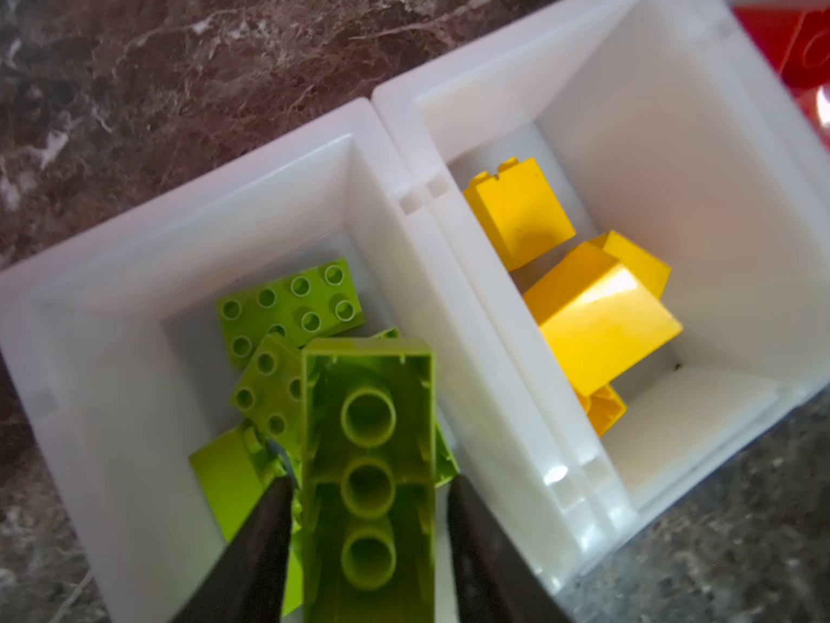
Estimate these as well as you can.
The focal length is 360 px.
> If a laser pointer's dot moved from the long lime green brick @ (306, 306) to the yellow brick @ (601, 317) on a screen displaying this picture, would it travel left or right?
right
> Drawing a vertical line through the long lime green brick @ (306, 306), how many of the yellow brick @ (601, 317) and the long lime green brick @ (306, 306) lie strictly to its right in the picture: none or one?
one
